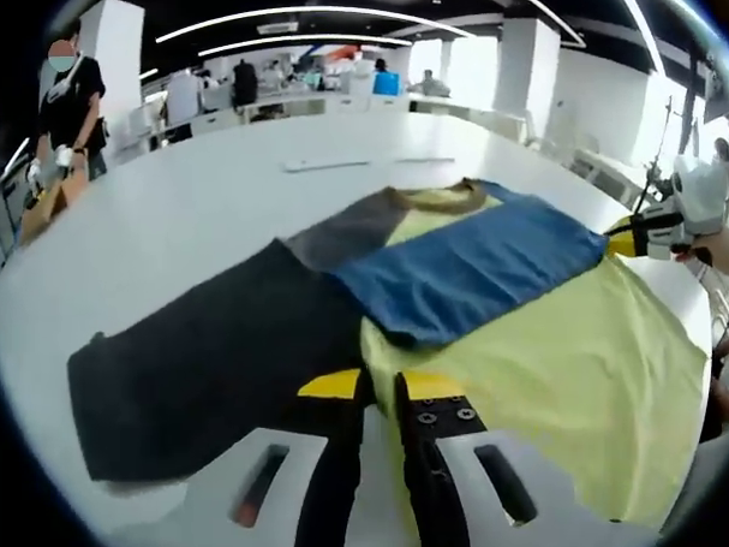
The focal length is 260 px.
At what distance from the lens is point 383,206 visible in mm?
248

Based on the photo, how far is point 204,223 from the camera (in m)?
0.233

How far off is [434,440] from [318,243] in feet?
0.550

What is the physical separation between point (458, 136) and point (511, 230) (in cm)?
49.8

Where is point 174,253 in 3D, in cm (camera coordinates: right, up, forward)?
(-18.3, 1.7, 19.5)

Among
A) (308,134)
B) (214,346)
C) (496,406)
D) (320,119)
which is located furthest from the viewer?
(320,119)

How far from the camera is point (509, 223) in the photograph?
23.5cm

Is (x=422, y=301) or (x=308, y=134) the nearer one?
(x=422, y=301)

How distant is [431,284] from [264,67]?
6.359 m

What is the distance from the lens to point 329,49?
4.138 metres

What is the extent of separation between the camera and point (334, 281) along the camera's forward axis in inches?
6.71

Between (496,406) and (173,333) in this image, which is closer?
(496,406)

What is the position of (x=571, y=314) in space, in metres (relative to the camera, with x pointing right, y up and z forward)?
(0.159, -0.034, 0.148)

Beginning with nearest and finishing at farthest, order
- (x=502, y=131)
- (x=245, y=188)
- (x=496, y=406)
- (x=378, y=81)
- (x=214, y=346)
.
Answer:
(x=496, y=406) < (x=214, y=346) < (x=245, y=188) < (x=378, y=81) < (x=502, y=131)

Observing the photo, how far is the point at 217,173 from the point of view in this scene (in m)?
0.345

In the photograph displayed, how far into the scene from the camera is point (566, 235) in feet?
0.728

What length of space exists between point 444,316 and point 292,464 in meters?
0.122

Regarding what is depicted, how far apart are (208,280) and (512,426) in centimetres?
21.9

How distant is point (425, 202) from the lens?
256 millimetres

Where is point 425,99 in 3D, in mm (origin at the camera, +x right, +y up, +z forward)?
(632, 1855, 2201)

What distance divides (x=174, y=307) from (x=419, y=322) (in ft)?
0.561

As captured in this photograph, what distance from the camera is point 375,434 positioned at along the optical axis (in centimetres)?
10.2

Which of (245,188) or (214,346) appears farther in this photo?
(245,188)
